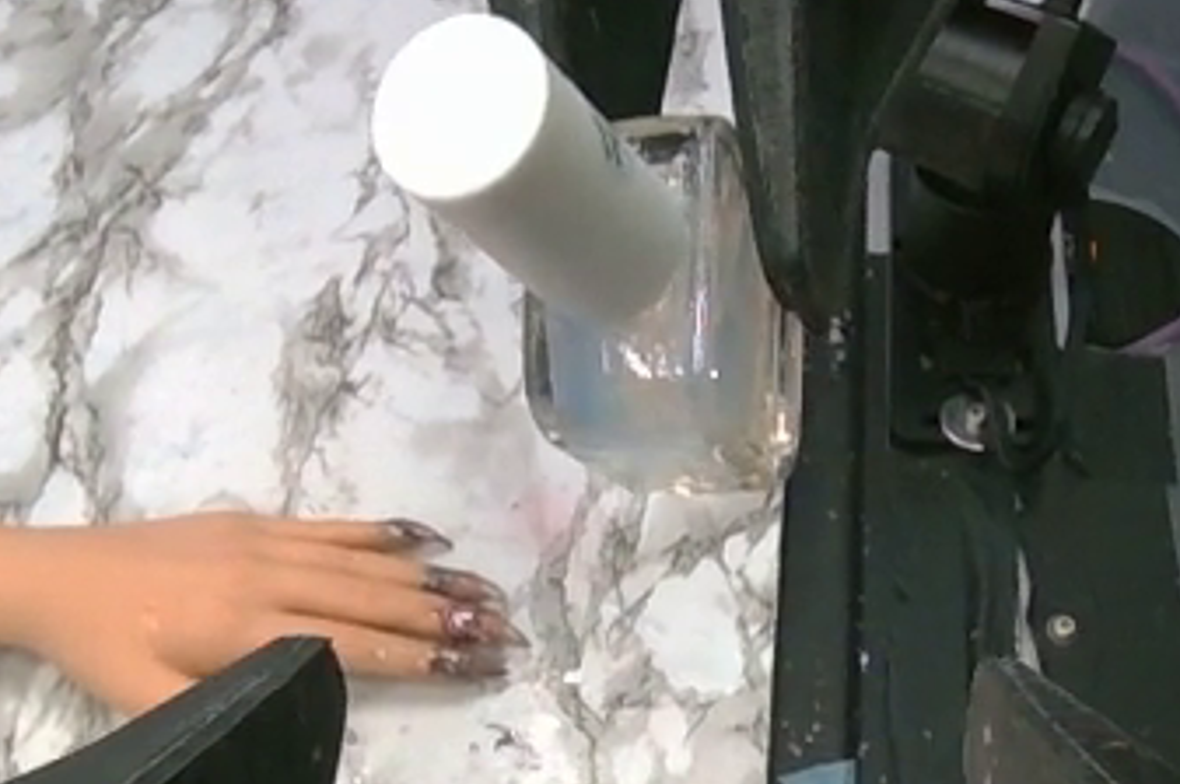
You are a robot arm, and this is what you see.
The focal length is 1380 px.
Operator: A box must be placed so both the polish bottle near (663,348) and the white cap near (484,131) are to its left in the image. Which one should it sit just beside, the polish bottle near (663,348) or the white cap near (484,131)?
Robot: The polish bottle.
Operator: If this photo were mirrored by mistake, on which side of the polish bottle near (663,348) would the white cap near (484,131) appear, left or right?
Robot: Right.
